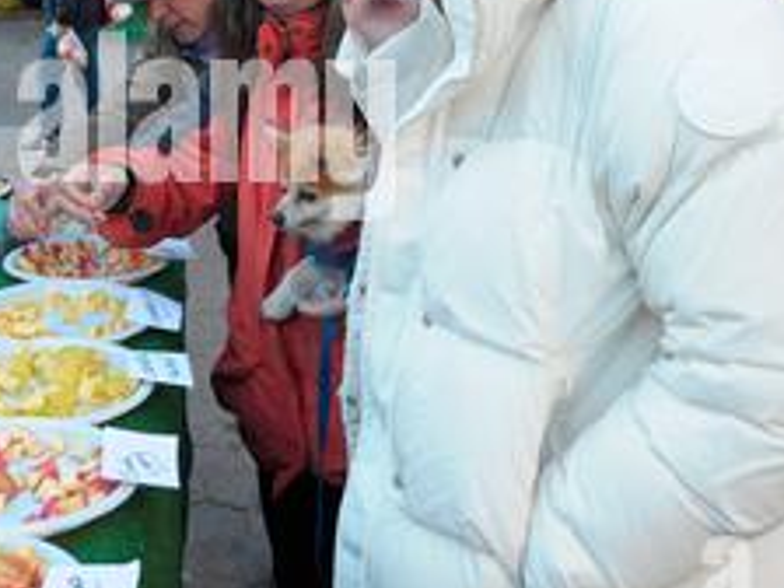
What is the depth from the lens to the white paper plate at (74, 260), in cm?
303.3
